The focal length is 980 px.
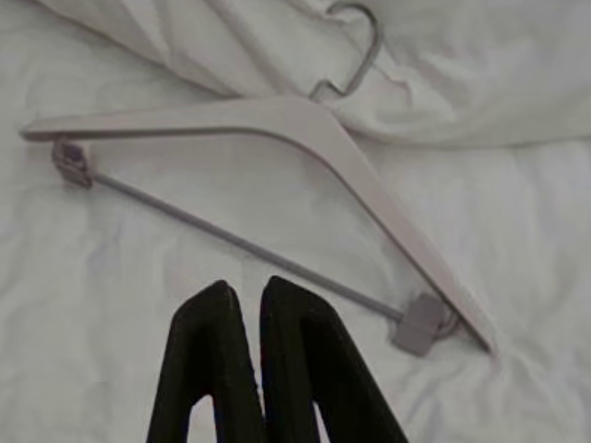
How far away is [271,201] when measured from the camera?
2.824 ft

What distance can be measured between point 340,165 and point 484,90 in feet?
0.46

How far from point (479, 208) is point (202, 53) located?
280mm

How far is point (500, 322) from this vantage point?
31.30 inches

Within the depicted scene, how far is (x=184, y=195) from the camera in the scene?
0.85 metres

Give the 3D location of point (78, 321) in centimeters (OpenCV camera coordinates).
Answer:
(-17.6, 7.9, 76.5)

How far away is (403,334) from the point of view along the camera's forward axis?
2.560 ft

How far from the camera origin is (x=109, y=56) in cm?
96.4

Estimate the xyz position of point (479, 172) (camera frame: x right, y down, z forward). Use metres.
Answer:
(0.157, -0.041, 0.900)

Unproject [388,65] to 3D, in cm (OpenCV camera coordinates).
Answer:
(7.5, -13.2, 87.9)

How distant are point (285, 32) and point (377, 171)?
0.478 feet

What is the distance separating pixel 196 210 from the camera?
2.776ft

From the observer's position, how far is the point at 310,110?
2.832 ft

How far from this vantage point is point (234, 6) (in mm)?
877

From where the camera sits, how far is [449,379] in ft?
2.48
